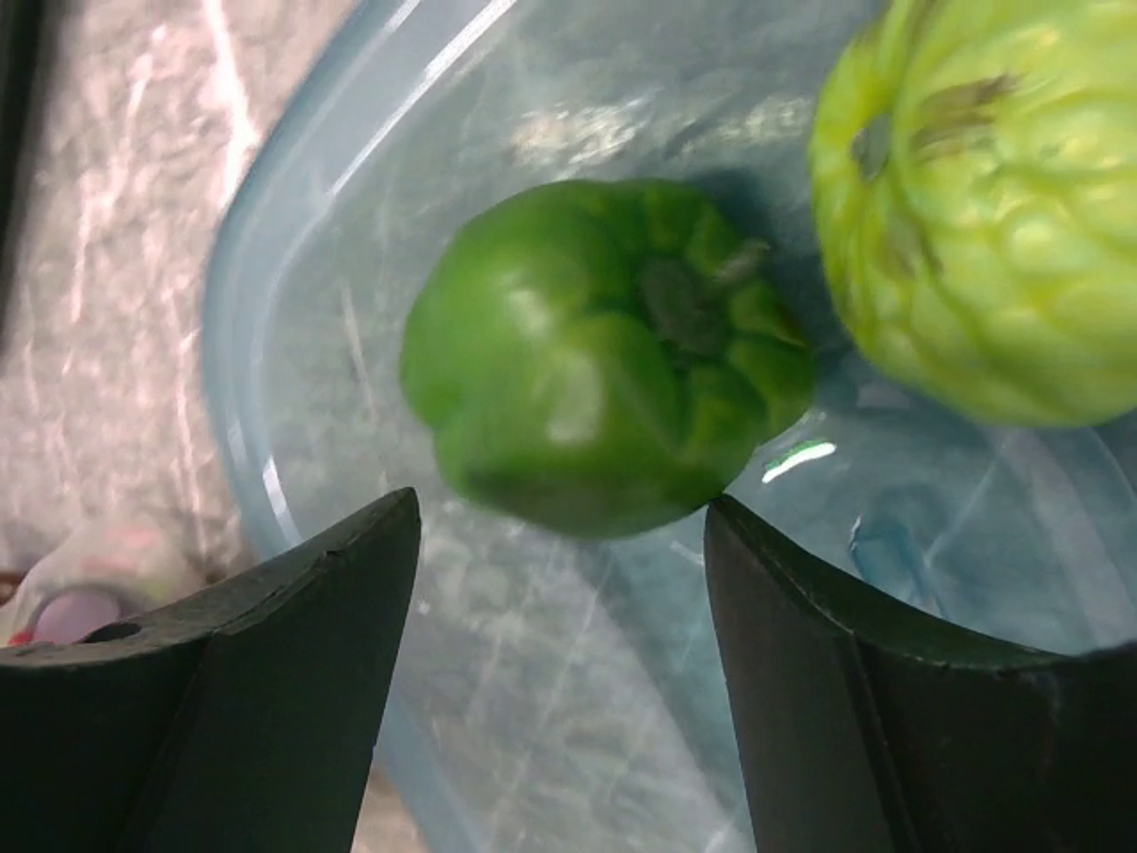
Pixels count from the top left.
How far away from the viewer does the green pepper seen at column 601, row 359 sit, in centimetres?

11.9

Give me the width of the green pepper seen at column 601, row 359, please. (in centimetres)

7.6

